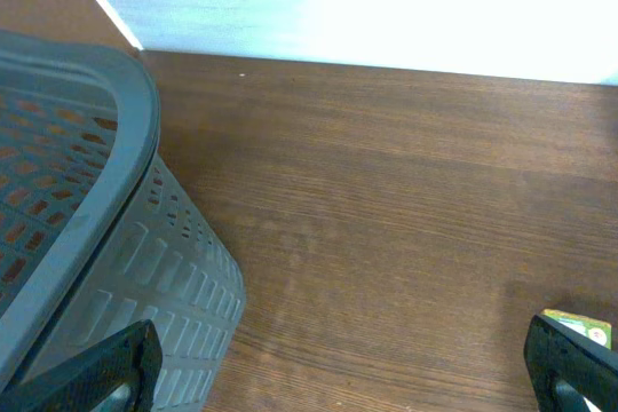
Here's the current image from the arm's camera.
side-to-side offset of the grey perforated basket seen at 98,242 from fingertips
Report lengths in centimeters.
Best guess: 9.8 centimeters left.
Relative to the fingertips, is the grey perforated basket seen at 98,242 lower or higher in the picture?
In the picture, the grey perforated basket seen at 98,242 appears higher than the fingertips.
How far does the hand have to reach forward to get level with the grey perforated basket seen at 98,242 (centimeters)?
The grey perforated basket seen at 98,242 is 5.5 centimeters ahead.
